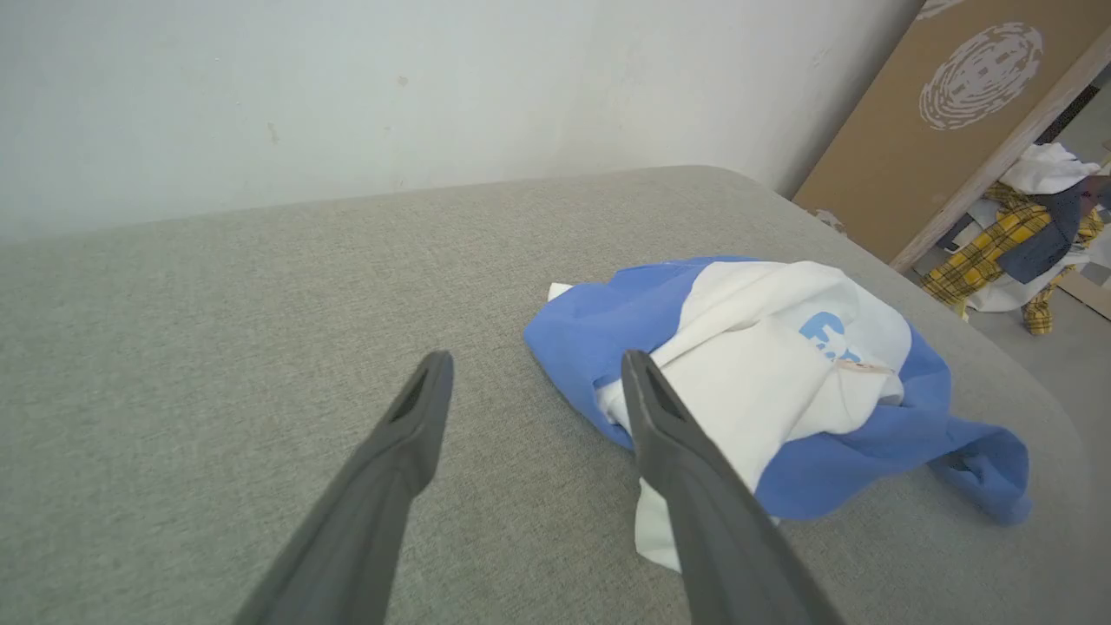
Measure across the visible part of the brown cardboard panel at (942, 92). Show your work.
True span ≈ 23.1 cm
Edge pixels: (896, 49), (999, 144)
Span in the image = sqrt((999 - 896)^2 + (144 - 49)^2) = 140 px
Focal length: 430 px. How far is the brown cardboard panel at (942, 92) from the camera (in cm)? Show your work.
Distance from the camera = focal length * true span / span in the image = 430 * 23.1 / 140 = 71.0 cm
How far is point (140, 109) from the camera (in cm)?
33.2
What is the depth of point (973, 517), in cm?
23.2
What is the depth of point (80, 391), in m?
0.170
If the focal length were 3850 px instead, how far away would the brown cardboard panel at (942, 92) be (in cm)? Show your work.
Distance from the camera = focal length * true span / span in the image = 3850 * 23.1 / 140 = 635.2 cm
